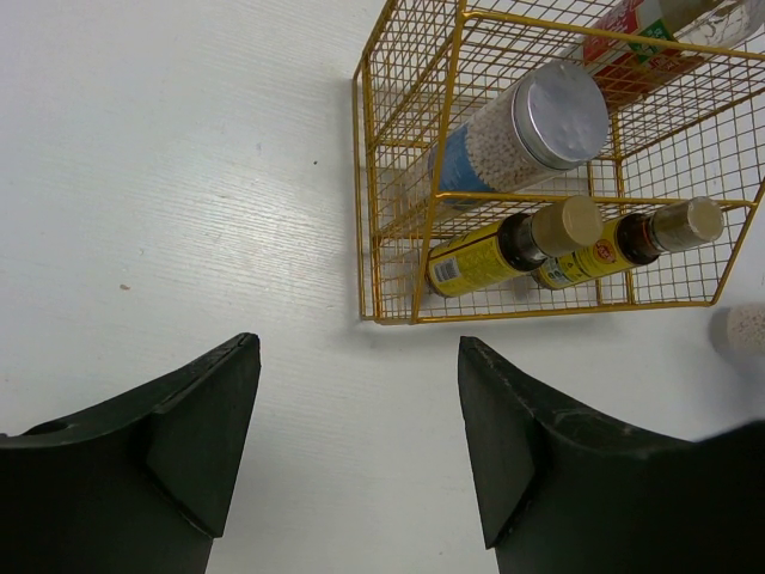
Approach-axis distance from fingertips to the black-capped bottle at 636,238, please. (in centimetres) I'd say 14.0cm.
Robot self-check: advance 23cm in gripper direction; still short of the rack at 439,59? No
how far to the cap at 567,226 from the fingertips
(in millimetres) 149mm.
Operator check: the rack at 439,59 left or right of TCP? Going by the photo, right.
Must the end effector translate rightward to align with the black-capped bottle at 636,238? Yes
